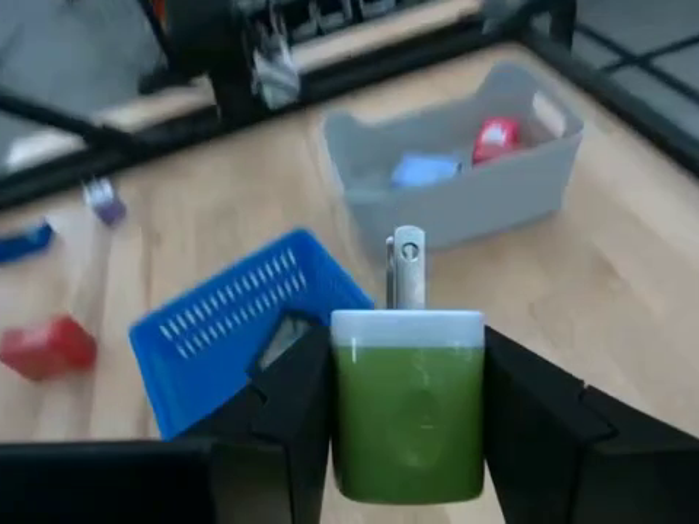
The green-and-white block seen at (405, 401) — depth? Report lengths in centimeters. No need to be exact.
8 cm
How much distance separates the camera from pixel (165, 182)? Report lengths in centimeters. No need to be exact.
57 cm
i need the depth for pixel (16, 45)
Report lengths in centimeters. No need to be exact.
358 cm
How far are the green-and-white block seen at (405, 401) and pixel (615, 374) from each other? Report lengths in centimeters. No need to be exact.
28 cm
